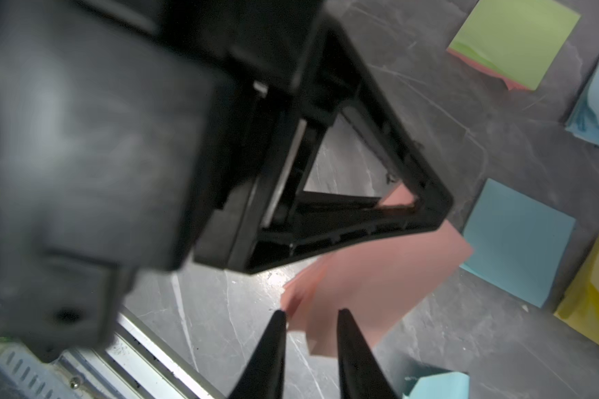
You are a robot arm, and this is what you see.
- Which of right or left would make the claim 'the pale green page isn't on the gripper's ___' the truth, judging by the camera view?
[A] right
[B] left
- B
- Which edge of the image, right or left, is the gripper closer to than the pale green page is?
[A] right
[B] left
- B
